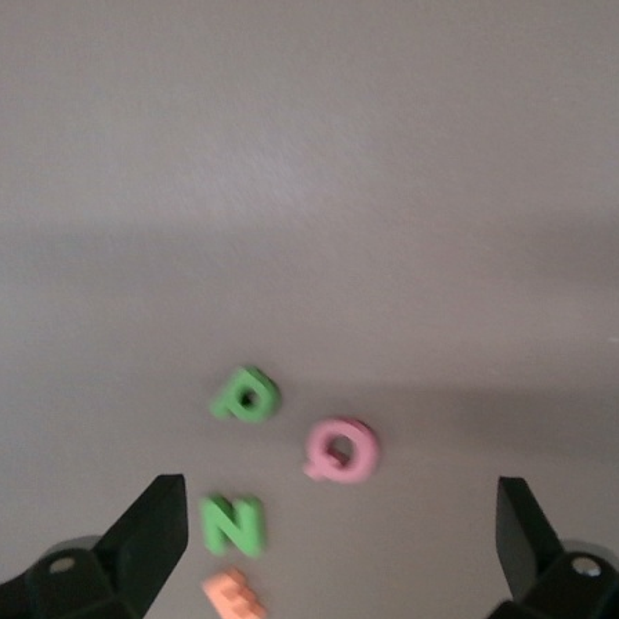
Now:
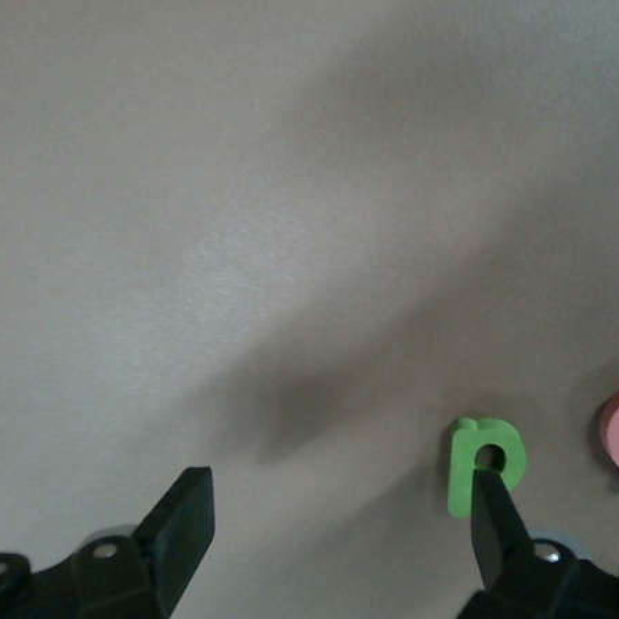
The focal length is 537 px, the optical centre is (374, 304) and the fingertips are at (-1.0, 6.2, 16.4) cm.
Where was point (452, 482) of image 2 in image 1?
[220, 394]
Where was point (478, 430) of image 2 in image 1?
[251, 377]
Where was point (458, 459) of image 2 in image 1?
[230, 384]
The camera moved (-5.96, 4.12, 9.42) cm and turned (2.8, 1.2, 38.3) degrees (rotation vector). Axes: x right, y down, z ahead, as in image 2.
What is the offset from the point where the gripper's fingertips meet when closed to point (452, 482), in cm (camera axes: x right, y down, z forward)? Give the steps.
In image 1: (220, 394)
Lens distortion: small
With the camera's turn undone = (220, 394) rotated by (-2.8, -1.2, -38.3) degrees = (306, 501)
Disparity in x = 306 - 452 = -146 px
Pixels from centre = 306 - 374 = -68 px
Depth = (focal length * move right - pixels from centre * move ahead) / disparity = (537 * (-5.96) - (-68) * 9.42) / (-146) = (-3200.52 - (-640.56)) / (-146) = -2559.96 / (-146) = 17.5 cm
Right of the camera = (x - centre x) * depth / focal length = (452 - 374) * 17.5 / 537 = 2.5 cm
Down from the camera = (y - centre y) * depth / focal length = (482 - 304) * 17.5 / 537 = 5.8 cm
From the fingertips = (right, down, depth) - fingertips = (2.5, 5.8, 17.5) - (-1.0, 6.2, 16.4) = (3.5, -0.4, 1.1) cm
If I closed now, would that point be between the fingertips? maybe
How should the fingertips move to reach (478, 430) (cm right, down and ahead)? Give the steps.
In image 1: (251, 377)
Lens distortion: small
With the camera's turn undone = (251, 377) rotated by (-2.8, -1.2, -38.3) degrees = (320, 468)
Disparity in x = 320 - 478 = -158 px
Pixels from centre = 320 - 374 = -54 px
Depth = (focal length * move right - pixels from centre * move ahead) / disparity = (537 * (-5.96) - (-54) * 9.42) / (-158) = (-3200.52 - (-508.68)) / (-158) = -2691.84 / (-158) = 17.0 cm
Right of the camera = (x - centre x) * depth / focal length = (478 - 374) * 17.0 / 537 = 3.3 cm
Down from the camera = (y - centre y) * depth / focal length = (430 - 304) * 17.0 / 537 = 4.0 cm
From the fingertips = (right, down, depth) - fingertips = (3.3, 4.0, 17.0) - (-1.0, 6.2, 16.4) = (4.3, -2.2, 0.6) cm
If I closed now, would that point be between the fingertips? no
